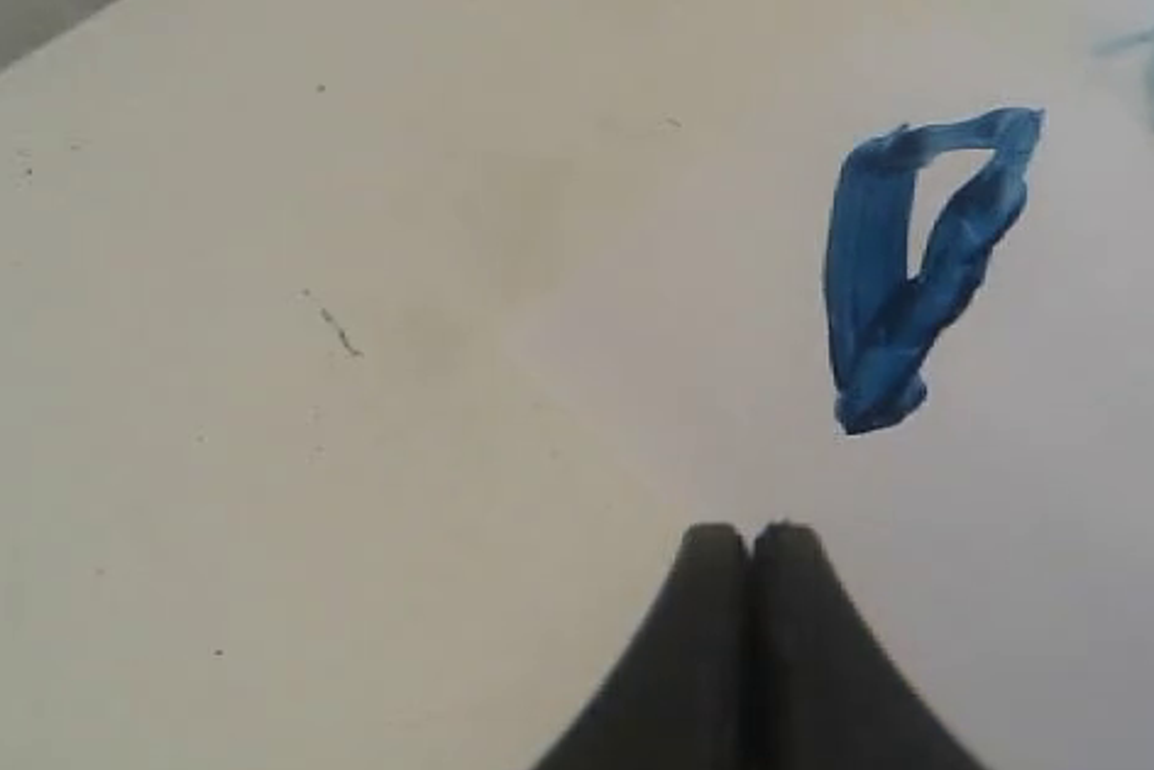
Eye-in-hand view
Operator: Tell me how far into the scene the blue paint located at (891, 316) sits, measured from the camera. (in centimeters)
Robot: 38.9 centimeters
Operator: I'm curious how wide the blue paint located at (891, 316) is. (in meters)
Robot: 0.055 meters
